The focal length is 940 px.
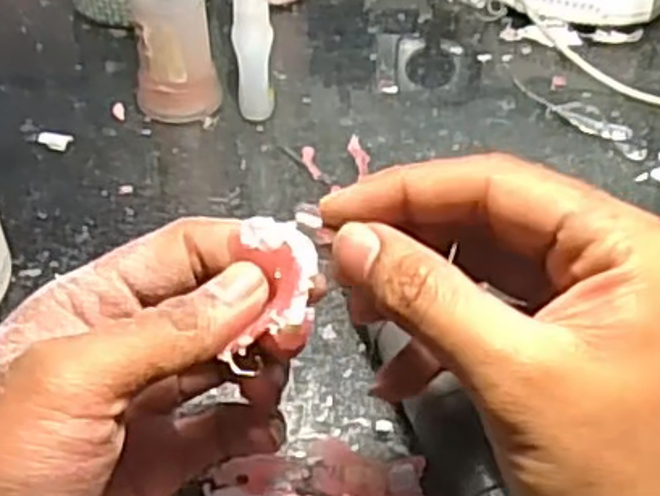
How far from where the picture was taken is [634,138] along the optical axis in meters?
0.476

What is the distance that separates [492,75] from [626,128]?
0.085m

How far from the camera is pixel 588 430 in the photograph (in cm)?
21.4

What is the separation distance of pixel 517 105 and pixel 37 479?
34.9cm

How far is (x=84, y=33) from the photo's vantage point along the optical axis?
564mm

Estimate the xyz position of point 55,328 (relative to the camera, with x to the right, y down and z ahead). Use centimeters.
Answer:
(-7.6, 2.3, 26.0)

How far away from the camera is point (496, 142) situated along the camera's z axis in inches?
18.91

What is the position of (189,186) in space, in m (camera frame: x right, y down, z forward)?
(-0.067, -0.029, 0.454)

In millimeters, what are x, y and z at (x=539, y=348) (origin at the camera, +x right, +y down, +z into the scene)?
(50, 24, 223)

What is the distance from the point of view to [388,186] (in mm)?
252

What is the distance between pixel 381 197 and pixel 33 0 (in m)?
0.406

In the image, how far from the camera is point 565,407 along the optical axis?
0.215 meters

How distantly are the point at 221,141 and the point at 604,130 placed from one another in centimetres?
19.5

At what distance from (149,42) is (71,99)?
0.068 metres

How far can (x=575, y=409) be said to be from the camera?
215mm

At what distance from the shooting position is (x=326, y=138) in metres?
0.479

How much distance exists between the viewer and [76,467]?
0.228 meters
